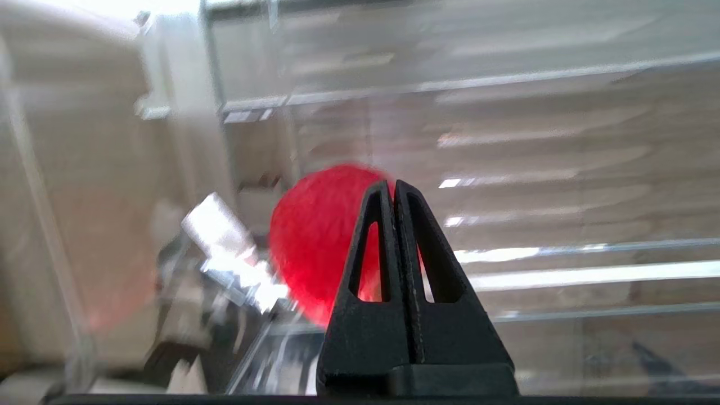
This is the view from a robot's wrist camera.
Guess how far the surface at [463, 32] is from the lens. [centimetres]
25
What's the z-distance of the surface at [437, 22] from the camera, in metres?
0.24
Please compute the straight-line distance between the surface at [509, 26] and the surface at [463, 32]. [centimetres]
3
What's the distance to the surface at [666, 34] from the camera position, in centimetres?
24
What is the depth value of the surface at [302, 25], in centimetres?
25
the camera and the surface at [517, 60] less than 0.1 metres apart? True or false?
false
